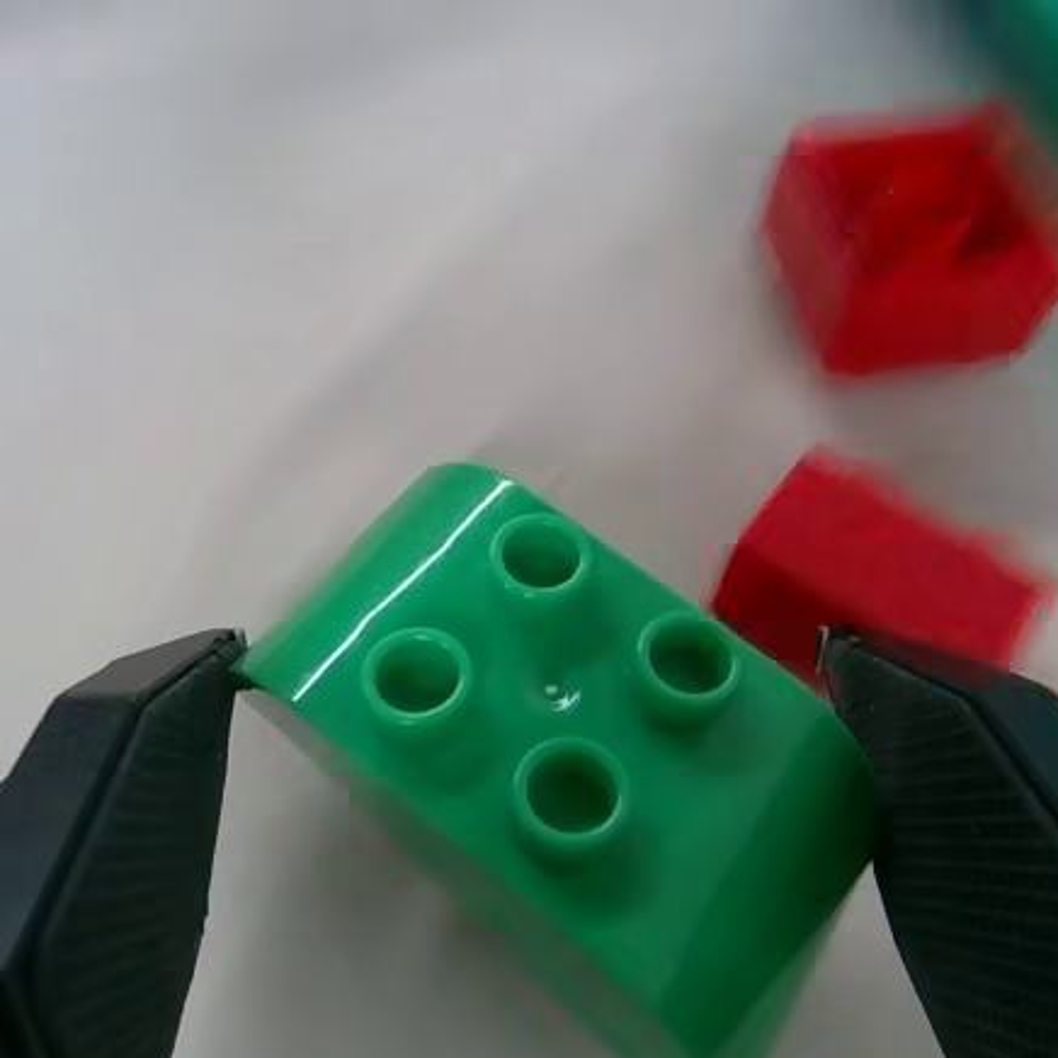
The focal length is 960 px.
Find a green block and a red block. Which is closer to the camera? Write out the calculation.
Green block: pixel (632, 794), depth ≈ 8.2 cm
Red block: pixel (928, 241), depth ≈ 13.1 cm
Comparison: 8.2 < 13.1
Closer to the camera: green block
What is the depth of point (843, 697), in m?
0.10
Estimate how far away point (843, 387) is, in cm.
14.6
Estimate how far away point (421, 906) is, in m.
0.10
